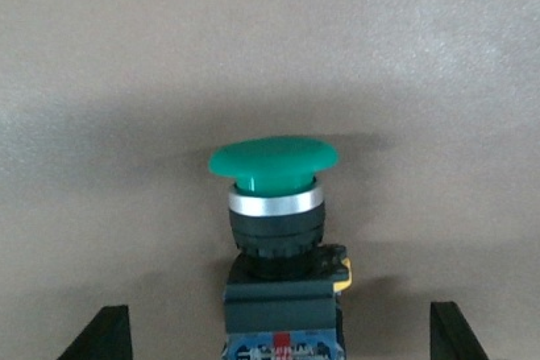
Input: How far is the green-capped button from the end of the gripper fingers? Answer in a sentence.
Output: The distance from the fingertips to the green-capped button is 5.1 centimeters.
